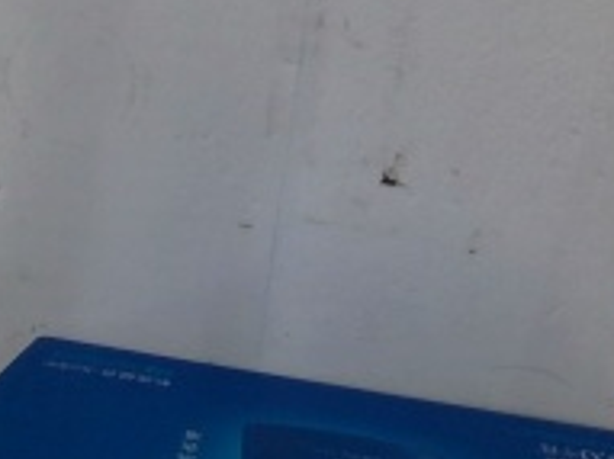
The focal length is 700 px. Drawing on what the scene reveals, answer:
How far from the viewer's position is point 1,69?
0.842 feet

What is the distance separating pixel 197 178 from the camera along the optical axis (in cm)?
26.7

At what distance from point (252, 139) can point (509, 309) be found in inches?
4.77

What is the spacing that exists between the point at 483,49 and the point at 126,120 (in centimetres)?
13.6

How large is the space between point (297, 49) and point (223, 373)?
128 millimetres

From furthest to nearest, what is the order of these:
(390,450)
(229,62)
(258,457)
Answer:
(229,62) > (390,450) > (258,457)

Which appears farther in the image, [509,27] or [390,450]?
[509,27]

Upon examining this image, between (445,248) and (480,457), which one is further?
(445,248)

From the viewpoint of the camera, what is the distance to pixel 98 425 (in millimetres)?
216

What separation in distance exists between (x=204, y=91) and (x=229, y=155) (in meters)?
0.03

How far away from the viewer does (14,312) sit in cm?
27.6

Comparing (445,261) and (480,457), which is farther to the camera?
(445,261)

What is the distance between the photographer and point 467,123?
10.50 inches

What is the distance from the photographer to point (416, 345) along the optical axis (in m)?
0.28

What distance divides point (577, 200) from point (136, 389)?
0.18m

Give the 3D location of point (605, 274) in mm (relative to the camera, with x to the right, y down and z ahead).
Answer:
(115, 17, 281)

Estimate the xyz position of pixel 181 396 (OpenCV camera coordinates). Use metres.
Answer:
(-0.045, 0.059, 0.247)

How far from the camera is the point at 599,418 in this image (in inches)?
11.55

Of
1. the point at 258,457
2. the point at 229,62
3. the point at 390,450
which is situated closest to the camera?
the point at 258,457

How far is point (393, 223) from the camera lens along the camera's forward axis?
10.77 inches

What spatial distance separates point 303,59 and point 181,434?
0.459ft

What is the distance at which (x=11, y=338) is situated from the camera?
0.911ft

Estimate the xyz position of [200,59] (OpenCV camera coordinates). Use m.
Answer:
(-0.040, -0.064, 0.258)
